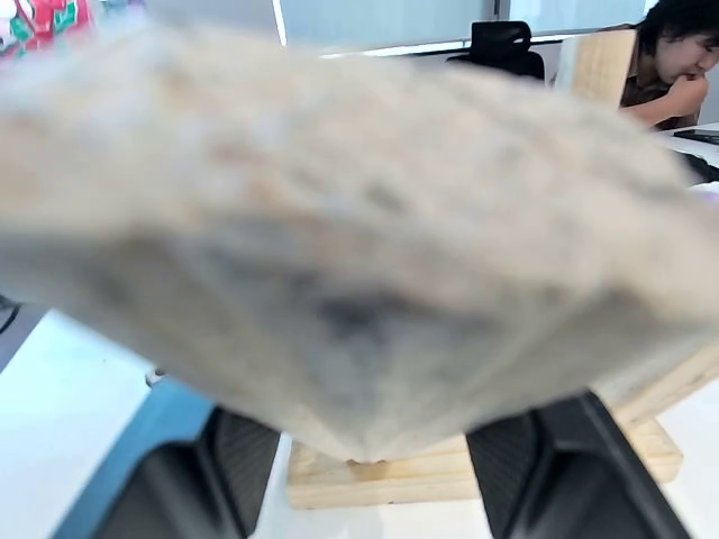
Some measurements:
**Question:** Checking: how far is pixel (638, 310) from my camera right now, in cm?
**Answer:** The distance from the camera to pixel (638, 310) is 4.5 centimeters.

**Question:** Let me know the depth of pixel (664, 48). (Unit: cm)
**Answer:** The camera sees pixel (664, 48) at a depth of 87.2 centimeters.

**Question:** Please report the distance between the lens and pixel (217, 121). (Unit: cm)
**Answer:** Relative to the camera, pixel (217, 121) sits at a depth of 4.6 centimeters.

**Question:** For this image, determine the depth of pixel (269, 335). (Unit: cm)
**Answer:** Seen from the camera, pixel (269, 335) lies at a depth of 4.6 centimeters.

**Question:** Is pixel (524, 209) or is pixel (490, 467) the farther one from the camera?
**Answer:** Of the two, pixel (524, 209) and pixel (490, 467), the farther is pixel (490, 467).

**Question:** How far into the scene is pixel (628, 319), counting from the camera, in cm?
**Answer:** Pixel (628, 319) appears at a camera distance of 4.5 centimeters.

